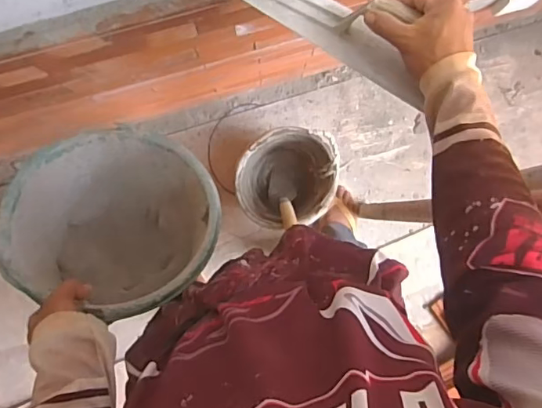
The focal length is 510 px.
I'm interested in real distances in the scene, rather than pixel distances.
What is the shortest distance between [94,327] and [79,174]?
28.8 cm

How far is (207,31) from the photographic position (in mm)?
785

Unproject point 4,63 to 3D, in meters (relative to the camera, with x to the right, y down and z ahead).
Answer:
(-0.354, -0.186, 0.677)

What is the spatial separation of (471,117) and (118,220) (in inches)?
21.62

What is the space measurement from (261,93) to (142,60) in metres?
0.572

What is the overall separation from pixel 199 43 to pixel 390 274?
0.501 meters

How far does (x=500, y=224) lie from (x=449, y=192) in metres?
0.067

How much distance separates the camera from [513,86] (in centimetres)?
140.2

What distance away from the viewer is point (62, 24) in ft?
2.173

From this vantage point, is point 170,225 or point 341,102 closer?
point 170,225

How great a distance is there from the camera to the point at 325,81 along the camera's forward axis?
1.387 m

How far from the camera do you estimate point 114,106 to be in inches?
46.37

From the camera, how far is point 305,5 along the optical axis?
2.000ft

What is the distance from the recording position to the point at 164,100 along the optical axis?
3.972 ft

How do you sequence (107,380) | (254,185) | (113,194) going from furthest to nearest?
(254,185)
(113,194)
(107,380)

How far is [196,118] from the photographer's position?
1.414 m

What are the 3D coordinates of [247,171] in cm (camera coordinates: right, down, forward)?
(-6.0, -8.3, 128.5)

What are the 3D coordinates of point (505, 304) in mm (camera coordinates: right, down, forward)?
(181, 77, 388)

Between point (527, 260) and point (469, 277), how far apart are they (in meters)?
0.052

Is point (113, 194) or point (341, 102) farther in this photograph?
point (341, 102)

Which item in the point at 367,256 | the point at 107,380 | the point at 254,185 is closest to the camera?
the point at 107,380

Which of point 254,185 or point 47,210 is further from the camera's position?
point 254,185

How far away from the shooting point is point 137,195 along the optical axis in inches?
31.85
